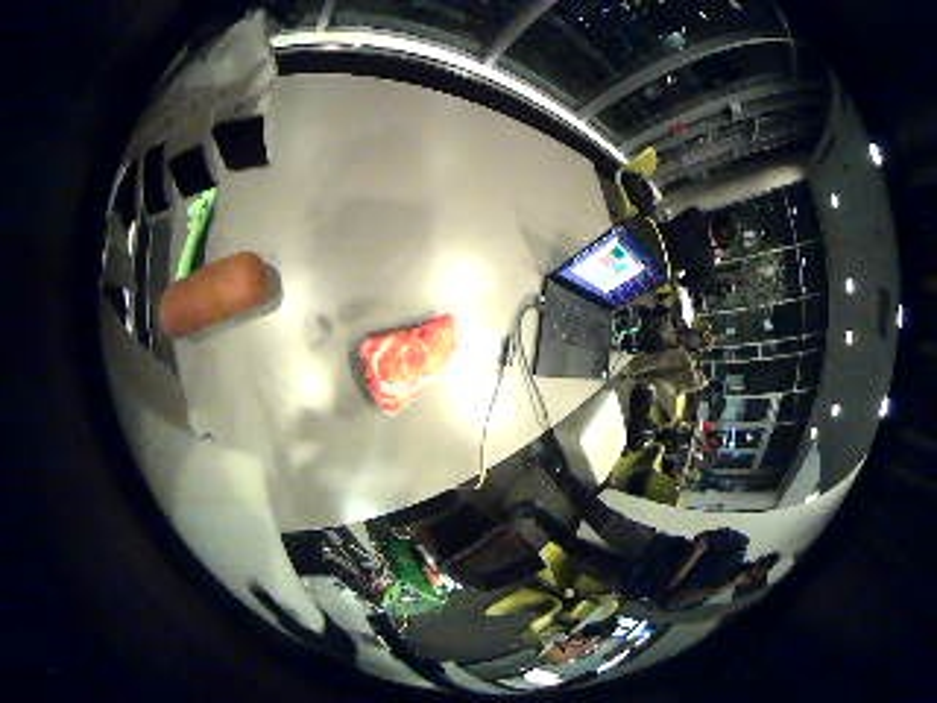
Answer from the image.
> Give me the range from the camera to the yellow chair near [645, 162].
About 162.0 centimeters from the camera.
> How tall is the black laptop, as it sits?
I'd say 21.4 centimeters.
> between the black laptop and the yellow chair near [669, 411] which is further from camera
The yellow chair is farther.
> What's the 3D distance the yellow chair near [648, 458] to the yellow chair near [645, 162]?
About 303.8 centimeters apart.
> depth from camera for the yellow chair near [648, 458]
It's about 170.7 centimeters away.
